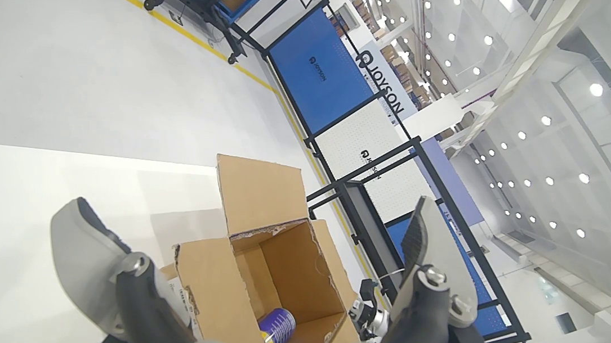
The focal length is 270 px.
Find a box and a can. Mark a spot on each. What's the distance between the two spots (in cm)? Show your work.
Box: pixel (277, 257), depth ≈ 67.4 cm
Can: pixel (277, 326), depth ≈ 51.5 cm
Gap across the image ≈ 9.5 cm
Depth gap = 67.4 - 51.5 = 15.9 cm
Distance = √(gap across the image² + depth gap²) = √(9.5² + 15.9²) = 18.5 cm
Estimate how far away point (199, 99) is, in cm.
201.5
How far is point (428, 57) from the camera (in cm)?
521.7
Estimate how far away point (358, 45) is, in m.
3.670
